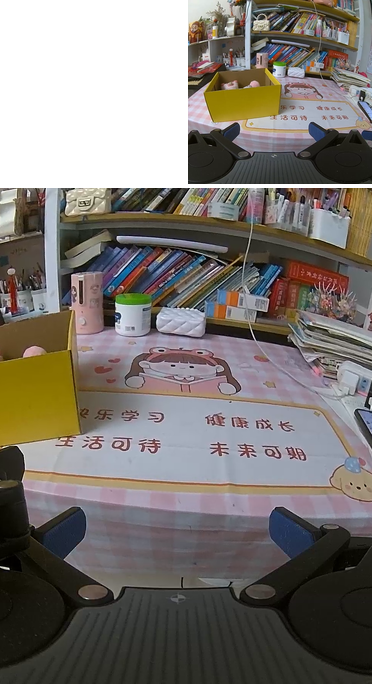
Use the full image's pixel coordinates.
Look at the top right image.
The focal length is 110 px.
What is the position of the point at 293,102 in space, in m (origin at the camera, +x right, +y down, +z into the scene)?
(0.058, 0.048, 0.466)

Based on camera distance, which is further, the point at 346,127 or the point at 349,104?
the point at 349,104

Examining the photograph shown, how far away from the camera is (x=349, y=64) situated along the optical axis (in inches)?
32.58

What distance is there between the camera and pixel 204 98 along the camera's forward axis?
433 millimetres

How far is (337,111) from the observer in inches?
16.84

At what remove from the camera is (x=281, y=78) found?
736mm

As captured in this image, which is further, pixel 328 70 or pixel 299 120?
pixel 328 70

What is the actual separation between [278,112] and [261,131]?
9.9 centimetres

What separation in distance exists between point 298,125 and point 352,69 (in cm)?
85.8

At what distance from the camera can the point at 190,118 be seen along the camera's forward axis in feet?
0.969

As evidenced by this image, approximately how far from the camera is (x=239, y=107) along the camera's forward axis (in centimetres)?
31.4

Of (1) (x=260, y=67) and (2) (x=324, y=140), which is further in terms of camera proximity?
(1) (x=260, y=67)

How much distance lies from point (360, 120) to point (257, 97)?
46.1cm

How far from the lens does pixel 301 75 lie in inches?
29.66

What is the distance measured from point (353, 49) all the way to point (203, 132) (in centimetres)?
120.2

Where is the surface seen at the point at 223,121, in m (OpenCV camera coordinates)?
(-0.196, 0.100, 0.317)

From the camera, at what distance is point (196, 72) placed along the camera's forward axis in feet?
2.001
